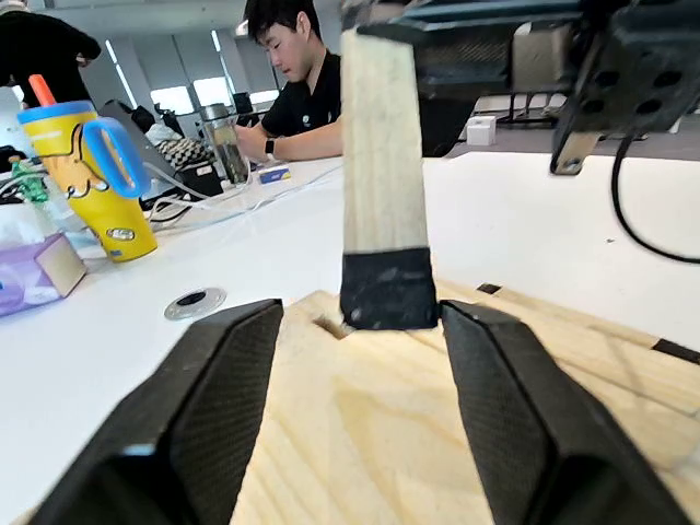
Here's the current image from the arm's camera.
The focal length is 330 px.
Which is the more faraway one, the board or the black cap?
board

